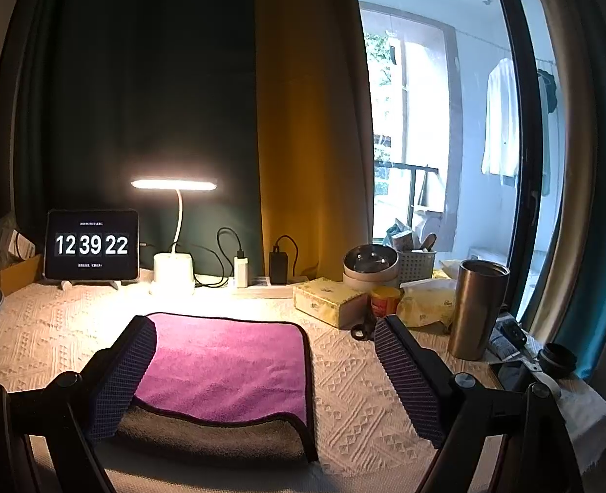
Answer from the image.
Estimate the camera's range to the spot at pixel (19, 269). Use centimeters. 44.7 cm
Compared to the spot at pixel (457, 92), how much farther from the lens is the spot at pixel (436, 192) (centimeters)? 40.2 cm
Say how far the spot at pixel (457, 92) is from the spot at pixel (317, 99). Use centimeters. 198.4 cm
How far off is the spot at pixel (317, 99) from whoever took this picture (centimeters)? 59.5 cm
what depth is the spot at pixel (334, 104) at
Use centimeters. 59.7 cm
